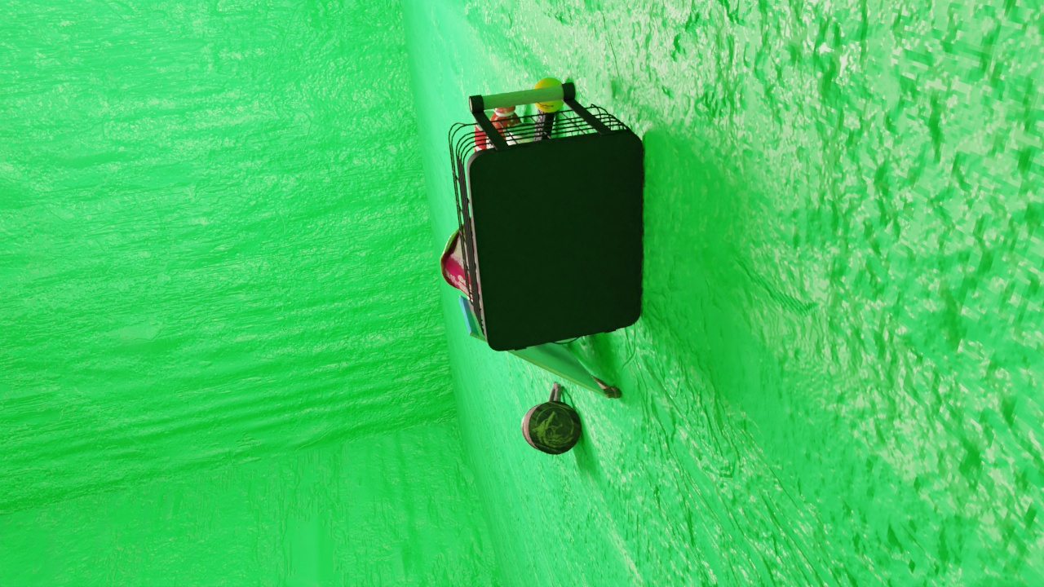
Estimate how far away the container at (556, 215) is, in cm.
75.6
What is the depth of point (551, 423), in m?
1.13
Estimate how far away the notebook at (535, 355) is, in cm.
97.8
